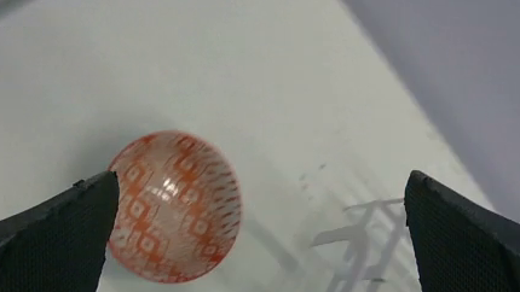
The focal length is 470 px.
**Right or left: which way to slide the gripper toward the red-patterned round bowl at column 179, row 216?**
Left, no doubt.

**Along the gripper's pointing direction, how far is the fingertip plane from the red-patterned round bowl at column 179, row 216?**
Estimated 13.9 cm.

